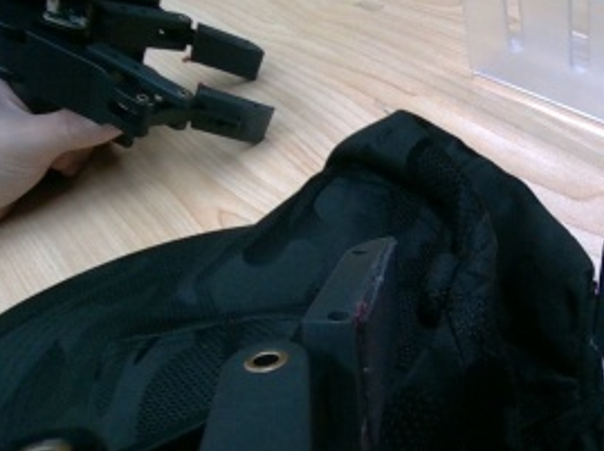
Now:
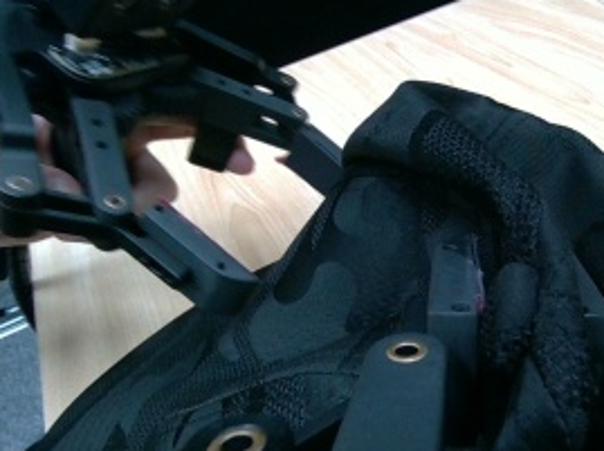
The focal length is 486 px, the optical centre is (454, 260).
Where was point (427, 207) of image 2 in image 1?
moved
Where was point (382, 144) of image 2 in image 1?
moved
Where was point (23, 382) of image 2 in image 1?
out of view
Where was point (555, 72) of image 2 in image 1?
out of view
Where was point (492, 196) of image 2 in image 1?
moved
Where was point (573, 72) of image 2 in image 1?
out of view
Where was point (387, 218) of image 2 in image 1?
moved
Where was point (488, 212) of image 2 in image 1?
moved
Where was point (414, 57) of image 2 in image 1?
out of view
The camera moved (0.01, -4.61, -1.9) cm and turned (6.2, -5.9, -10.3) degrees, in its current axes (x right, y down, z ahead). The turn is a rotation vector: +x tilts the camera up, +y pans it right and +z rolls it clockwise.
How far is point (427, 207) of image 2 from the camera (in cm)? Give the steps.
Same point in image 1: it moved, so can't triangulate
Depth by eye ≈ 11.5 cm
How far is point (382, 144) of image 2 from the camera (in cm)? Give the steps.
Same point in image 1: it moved, so can't triangulate
Depth by eye ≈ 11.6 cm
